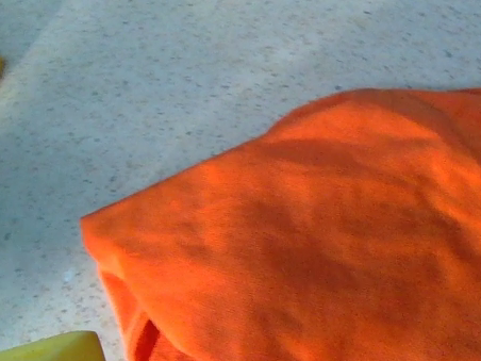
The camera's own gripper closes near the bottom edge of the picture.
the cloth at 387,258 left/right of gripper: right
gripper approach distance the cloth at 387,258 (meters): 0.087
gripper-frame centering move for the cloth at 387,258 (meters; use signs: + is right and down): (0.036, 0.034)
